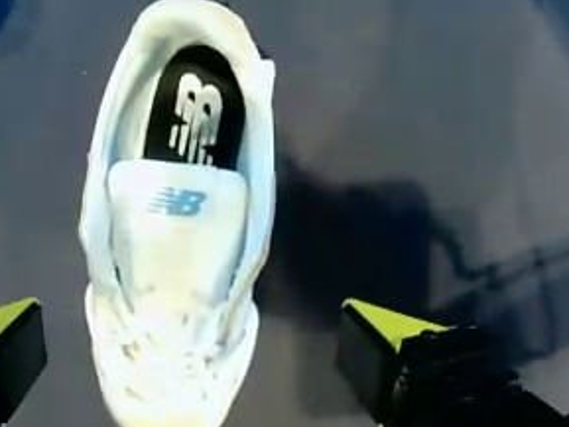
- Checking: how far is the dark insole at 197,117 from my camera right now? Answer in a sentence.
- The camera sees the dark insole at 197,117 at a depth of 23.0 cm.
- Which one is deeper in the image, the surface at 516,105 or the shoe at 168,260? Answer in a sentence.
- Comparing the shoe at 168,260 with the surface at 516,105, the object at greater depth is the surface at 516,105.
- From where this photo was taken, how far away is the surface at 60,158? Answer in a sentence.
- From where the picture was taken, the surface at 60,158 is about 26.6 cm away.
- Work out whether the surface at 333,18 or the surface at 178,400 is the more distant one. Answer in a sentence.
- Ranking the surface at 333,18 and the surface at 178,400 by depth, the farther comes out as the surface at 333,18.
